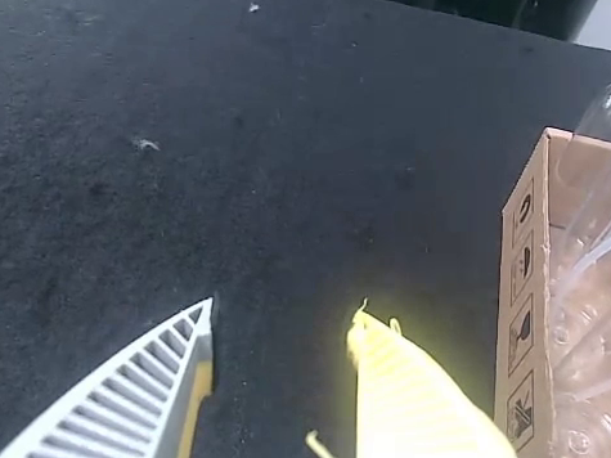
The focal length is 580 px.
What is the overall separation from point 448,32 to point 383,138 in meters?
0.133

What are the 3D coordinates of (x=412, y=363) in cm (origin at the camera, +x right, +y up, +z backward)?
(1.9, -2.5, -11.0)

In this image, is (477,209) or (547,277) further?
(477,209)

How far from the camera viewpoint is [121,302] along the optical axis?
0.239 metres

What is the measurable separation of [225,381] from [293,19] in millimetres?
268

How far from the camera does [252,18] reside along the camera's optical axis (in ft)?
1.292

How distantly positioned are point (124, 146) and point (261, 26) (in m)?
0.146

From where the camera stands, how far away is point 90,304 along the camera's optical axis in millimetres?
237

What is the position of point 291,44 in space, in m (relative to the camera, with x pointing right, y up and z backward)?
(-0.009, 0.121, -0.379)

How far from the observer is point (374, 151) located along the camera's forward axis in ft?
1.056

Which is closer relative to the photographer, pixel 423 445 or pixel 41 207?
pixel 423 445

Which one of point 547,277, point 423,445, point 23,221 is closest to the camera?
point 423,445

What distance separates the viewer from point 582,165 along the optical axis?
0.244 metres

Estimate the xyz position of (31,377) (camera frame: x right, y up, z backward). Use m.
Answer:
(-0.101, -0.055, -0.214)

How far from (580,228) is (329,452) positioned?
0.136 metres

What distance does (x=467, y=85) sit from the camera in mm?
375

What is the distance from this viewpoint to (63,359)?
0.220 metres

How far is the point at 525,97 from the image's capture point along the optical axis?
37.4cm

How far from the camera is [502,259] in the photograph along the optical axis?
0.918 ft

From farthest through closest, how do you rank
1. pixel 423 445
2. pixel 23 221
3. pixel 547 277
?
pixel 23 221, pixel 547 277, pixel 423 445

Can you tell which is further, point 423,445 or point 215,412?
point 215,412

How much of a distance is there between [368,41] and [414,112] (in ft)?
0.249

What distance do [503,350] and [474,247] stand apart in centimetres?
6.1
